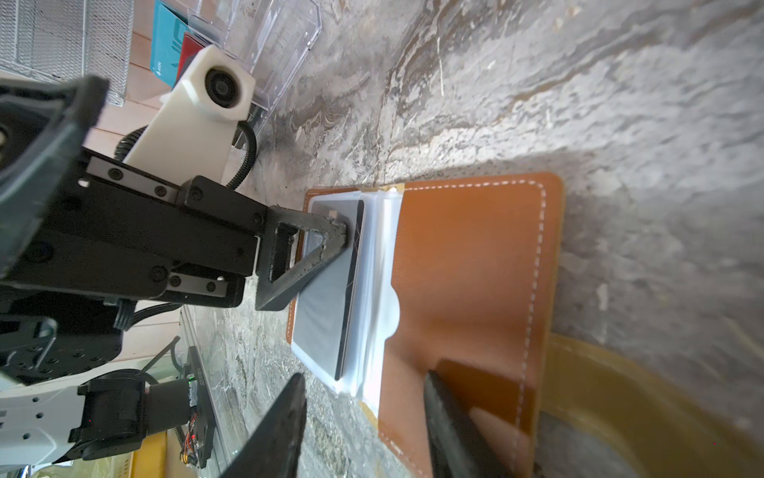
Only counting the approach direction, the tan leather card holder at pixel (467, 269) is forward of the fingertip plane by 1.3 centimeters.
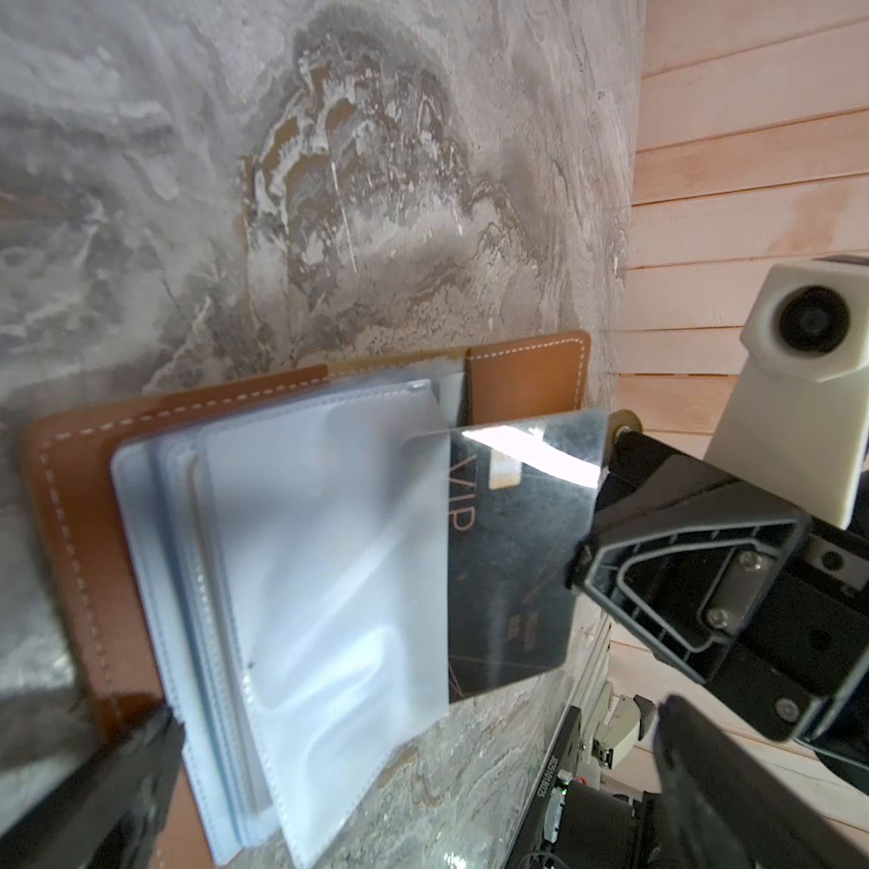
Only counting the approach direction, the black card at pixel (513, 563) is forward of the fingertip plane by 4.7 centimeters.
